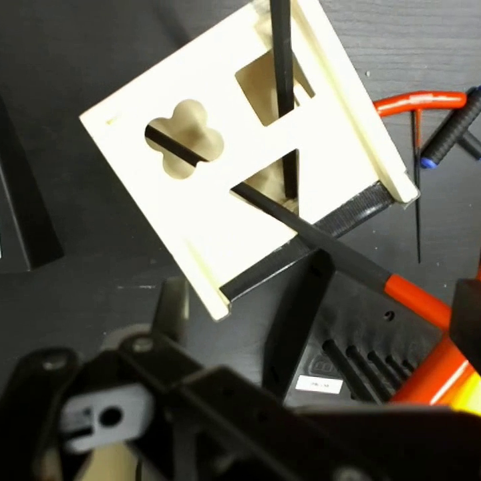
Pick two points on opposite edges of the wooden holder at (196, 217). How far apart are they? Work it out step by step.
True size ≈ 13.8 cm
Edge pixels: (144, 216), (361, 82)
Apparent size = √((361 − 144)² + (216 − 82)²) = 255 px
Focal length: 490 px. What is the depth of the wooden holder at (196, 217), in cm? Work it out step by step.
Distance from the camera = focal length × true size / apparent size = 490 × 13.8 / 255 = 26.5 cm
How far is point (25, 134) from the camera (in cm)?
38.8
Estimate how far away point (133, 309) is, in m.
0.433
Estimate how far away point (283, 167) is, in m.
0.287
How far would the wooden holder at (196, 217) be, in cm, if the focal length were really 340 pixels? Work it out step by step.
Distance from the camera = focal length × true size / apparent size = 340 × 13.8 / 255 = 18.4 cm
